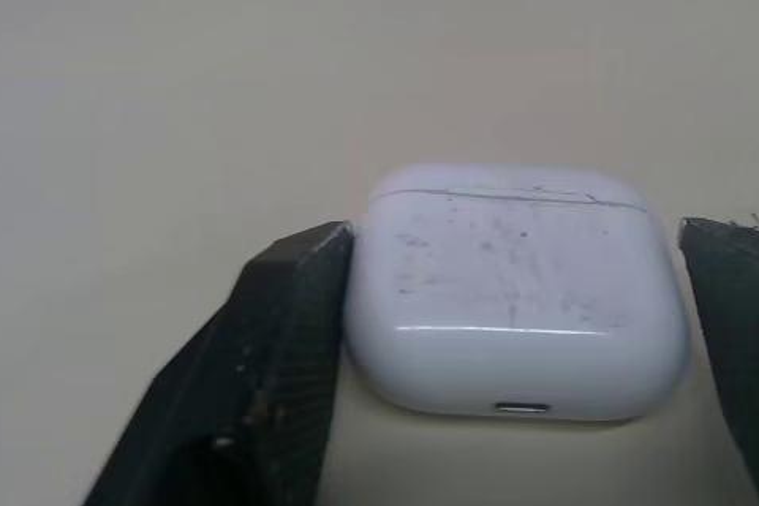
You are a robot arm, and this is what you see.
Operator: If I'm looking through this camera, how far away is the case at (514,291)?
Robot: Roughly 8.9 cm
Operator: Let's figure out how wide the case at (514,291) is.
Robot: Roughly 4.9 cm
